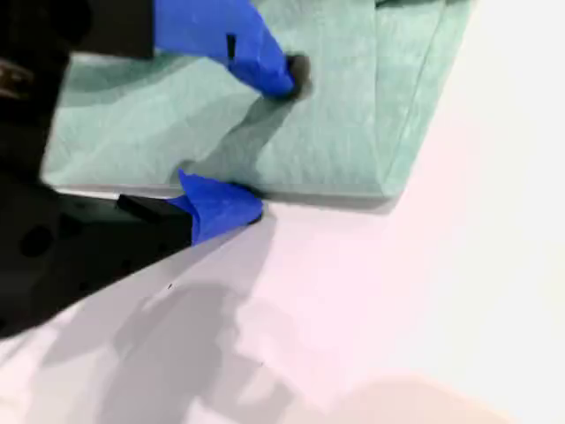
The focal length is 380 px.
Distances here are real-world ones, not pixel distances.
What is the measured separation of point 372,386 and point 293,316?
0.033m

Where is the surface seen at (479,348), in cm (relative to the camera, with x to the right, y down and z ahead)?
(5.1, 4.5, 11.1)

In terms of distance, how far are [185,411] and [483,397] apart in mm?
92

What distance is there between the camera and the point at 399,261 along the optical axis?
0.416 feet

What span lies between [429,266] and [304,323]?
0.046m

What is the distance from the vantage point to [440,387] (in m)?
0.110

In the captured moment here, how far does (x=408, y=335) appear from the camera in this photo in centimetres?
11.7

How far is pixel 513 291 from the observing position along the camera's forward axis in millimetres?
113

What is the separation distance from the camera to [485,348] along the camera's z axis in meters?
0.110

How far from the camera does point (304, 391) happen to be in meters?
0.120

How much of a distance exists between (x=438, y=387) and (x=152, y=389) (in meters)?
0.095

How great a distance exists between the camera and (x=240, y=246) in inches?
5.84

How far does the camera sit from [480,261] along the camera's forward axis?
0.119 meters

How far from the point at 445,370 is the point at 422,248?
1.55 inches

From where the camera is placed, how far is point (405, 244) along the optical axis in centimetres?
12.8

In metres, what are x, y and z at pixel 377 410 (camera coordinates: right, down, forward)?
(0.022, 0.066, 0.113)

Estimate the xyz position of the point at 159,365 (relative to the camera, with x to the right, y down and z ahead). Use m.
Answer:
(-0.051, 0.063, 0.138)
